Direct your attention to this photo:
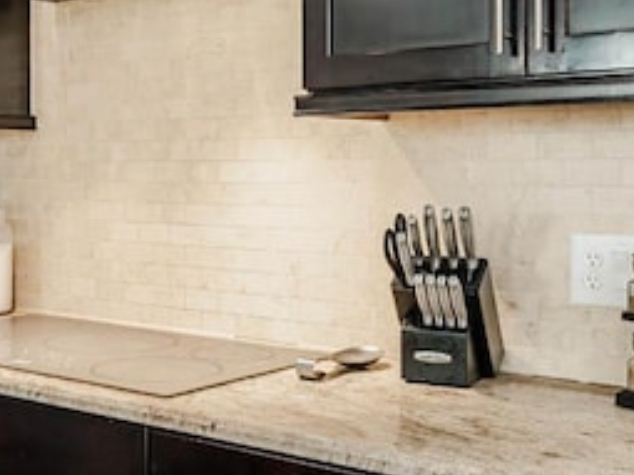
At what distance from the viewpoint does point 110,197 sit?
8.60 feet

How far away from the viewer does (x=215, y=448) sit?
1641mm

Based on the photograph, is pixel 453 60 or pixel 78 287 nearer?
pixel 453 60

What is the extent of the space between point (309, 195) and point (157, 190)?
45 centimetres

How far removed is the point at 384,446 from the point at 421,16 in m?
0.72

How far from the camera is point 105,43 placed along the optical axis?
259cm

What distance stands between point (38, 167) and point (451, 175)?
1.22m

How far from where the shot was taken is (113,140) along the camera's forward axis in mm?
2595

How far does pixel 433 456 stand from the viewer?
145 centimetres

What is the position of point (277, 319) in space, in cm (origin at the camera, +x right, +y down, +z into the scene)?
(-9, 18, 233)

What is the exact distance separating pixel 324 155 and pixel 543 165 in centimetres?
47

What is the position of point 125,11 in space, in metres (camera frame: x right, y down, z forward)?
(-0.48, -0.56, 2.55)

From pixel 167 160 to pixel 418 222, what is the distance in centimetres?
71

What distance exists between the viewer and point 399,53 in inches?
70.7

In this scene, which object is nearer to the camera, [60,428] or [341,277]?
[60,428]

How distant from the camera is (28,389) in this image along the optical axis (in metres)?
1.87

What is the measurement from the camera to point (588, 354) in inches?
77.2

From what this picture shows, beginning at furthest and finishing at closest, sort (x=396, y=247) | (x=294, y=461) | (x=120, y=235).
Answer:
(x=120, y=235)
(x=396, y=247)
(x=294, y=461)

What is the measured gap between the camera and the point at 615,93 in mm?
1590

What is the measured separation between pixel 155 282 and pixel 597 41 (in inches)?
51.5

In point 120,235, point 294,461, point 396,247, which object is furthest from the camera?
point 120,235

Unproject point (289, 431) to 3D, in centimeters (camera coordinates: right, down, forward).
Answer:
(-4, 28, 157)

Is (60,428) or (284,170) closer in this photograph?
(60,428)
